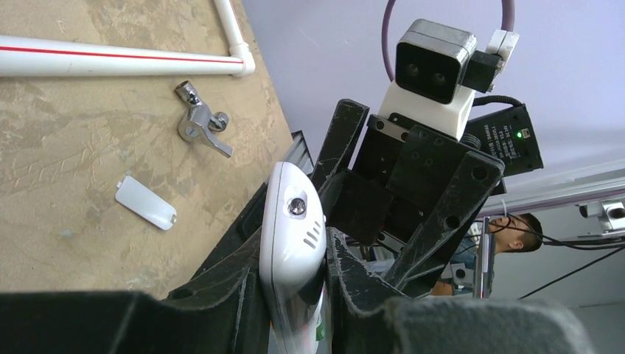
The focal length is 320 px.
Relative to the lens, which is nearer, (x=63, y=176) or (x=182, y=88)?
(x=63, y=176)

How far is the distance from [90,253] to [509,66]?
0.775 metres

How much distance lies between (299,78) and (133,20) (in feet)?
1.393

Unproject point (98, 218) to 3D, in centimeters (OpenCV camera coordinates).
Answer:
(-17.3, 3.1, 24.8)

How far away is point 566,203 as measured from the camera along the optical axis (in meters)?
0.696

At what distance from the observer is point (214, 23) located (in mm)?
492

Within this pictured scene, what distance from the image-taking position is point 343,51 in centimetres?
68.6

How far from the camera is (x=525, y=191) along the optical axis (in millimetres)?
743

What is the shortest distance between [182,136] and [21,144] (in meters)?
0.158

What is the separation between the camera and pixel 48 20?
24.6 cm

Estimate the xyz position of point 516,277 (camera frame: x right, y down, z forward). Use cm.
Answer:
(153.3, 75.4, 241.7)

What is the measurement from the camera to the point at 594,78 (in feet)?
2.142

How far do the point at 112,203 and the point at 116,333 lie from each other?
0.913 feet

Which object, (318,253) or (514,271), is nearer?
(318,253)

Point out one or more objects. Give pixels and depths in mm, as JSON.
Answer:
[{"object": "small chrome fitting", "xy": [199, 125], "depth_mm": 353}, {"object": "small white cover plate", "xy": [145, 203], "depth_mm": 290}]

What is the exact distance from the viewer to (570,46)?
0.631 m

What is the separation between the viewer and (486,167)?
0.592ft

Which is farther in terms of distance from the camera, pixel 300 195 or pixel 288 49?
pixel 288 49
